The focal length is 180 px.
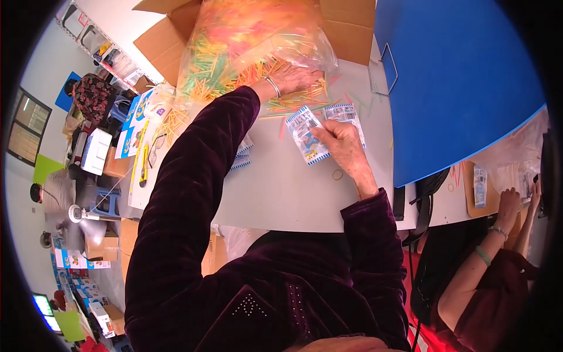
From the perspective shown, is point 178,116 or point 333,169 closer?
point 333,169

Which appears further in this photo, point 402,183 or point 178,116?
point 178,116

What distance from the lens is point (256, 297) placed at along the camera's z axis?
0.496 ft

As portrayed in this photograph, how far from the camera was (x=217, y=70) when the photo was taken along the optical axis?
0.393 metres

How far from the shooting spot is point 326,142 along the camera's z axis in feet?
0.954

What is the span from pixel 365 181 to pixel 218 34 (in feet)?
1.777

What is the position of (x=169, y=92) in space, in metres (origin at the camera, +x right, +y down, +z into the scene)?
(-0.378, -0.282, 0.478)

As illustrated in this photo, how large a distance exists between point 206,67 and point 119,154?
3.320 feet

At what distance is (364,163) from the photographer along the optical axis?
0.259m

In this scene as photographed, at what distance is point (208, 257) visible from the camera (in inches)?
21.55

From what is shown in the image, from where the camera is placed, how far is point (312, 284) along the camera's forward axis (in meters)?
0.242

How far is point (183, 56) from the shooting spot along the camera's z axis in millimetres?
382

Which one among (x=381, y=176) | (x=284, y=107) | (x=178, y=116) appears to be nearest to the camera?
(x=381, y=176)

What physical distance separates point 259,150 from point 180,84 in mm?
323

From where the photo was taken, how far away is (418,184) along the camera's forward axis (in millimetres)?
287

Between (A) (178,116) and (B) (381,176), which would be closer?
(B) (381,176)

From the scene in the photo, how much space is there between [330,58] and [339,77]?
6.1 cm

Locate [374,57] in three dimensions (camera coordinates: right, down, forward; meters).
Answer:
(0.280, -0.353, 0.400)

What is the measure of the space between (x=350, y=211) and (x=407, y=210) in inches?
5.58

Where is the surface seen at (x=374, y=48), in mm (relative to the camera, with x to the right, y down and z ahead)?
(297, -402, 408)

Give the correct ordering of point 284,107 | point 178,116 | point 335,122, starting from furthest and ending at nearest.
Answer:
point 178,116, point 284,107, point 335,122

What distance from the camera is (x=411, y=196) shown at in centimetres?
31.5

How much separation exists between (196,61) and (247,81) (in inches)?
6.41
